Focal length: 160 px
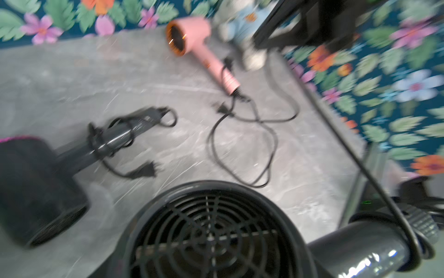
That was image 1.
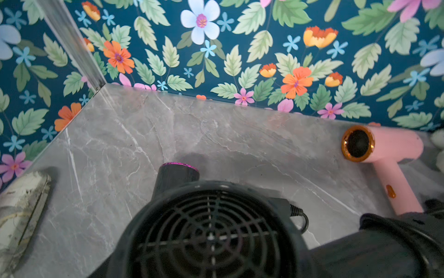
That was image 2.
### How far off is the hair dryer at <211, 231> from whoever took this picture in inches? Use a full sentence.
The hair dryer at <211, 231> appears at a camera distance of 2.9 in.

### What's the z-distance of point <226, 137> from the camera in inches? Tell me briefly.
Measured from the camera, point <226, 137> is 15.0 in away.

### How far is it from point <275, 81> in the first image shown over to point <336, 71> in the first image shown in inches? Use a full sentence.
The straight-line distance between point <275, 81> in the first image shown and point <336, 71> in the first image shown is 9.9 in.

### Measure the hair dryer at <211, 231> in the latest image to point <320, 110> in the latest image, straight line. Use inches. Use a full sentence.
Taking depth into account, the hair dryer at <211, 231> in the latest image and point <320, 110> in the latest image are 19.3 in apart.

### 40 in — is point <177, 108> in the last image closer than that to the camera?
yes

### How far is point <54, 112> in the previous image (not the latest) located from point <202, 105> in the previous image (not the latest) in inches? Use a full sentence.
The real-world distance between point <54, 112> in the previous image (not the latest) and point <202, 105> in the previous image (not the latest) is approximately 11.1 in.

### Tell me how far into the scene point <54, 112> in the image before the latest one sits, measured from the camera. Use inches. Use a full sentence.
Point <54, 112> in the image before the latest one sits 10.9 in from the camera.

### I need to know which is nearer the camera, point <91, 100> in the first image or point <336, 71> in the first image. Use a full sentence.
Looking at point <91, 100> in the first image and point <336, 71> in the first image, what sits nearer the lens is point <91, 100> in the first image.

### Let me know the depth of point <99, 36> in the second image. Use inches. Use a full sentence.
From where the picture was taken, point <99, 36> in the second image is about 16.0 in away.

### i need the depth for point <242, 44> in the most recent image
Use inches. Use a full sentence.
The distance between the camera and point <242, 44> in the most recent image comes out to 14.0 in.

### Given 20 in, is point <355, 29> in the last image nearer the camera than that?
yes

